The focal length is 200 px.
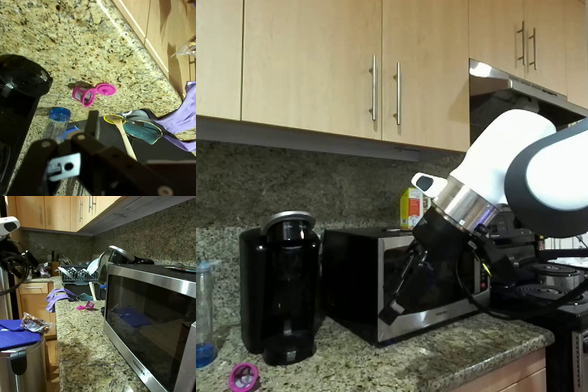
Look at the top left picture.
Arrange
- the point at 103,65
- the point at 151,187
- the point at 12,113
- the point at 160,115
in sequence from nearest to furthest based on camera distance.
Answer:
the point at 151,187 < the point at 103,65 < the point at 12,113 < the point at 160,115

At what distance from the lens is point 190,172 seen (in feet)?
0.283

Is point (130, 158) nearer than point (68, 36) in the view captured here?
Yes

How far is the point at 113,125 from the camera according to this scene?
3.468 feet

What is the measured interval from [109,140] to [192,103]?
0.539m

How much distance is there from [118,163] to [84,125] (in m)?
0.738

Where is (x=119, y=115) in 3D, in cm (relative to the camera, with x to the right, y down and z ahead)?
(8.7, 7.1, 81.2)

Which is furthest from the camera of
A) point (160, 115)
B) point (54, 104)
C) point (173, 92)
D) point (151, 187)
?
point (54, 104)

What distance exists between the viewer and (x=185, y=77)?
70.0 cm

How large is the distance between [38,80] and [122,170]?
45.2cm

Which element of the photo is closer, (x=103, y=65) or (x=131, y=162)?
(x=131, y=162)

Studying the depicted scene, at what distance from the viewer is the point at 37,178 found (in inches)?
3.38

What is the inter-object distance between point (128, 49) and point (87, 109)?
302mm

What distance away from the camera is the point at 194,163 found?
9.3cm

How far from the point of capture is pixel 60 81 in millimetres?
544

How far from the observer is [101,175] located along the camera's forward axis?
95mm

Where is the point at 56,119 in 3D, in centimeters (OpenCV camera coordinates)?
(-13.9, 7.3, 69.7)

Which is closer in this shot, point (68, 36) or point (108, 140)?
point (68, 36)

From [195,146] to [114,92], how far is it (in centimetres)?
40.4

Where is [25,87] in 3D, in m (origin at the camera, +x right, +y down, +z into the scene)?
(-0.188, -0.027, 0.540)

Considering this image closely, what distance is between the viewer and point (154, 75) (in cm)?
44.4

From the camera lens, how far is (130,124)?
86.7 cm

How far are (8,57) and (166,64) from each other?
423mm
